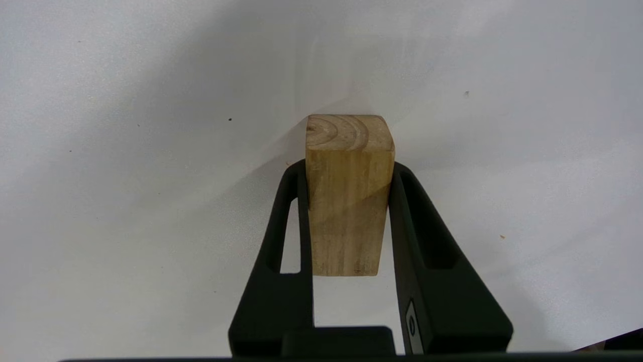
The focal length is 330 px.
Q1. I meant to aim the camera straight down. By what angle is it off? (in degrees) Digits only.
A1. 33

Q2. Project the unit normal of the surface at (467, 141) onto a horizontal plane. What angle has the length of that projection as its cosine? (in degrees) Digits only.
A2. 90

